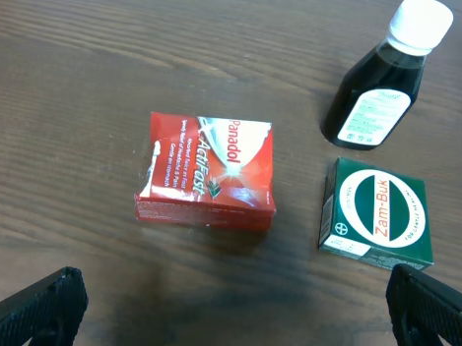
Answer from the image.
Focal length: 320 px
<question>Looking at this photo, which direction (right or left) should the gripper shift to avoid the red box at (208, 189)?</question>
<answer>right</answer>
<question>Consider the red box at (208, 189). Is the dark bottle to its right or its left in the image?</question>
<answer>right</answer>
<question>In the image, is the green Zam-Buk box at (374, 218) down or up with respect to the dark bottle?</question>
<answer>down</answer>
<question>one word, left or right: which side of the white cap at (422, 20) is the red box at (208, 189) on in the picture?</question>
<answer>left</answer>
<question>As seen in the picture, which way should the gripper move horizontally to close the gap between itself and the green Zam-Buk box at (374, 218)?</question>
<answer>right</answer>
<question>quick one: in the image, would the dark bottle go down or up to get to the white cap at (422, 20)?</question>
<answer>up</answer>
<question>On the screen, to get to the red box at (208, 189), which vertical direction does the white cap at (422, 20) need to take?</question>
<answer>down</answer>
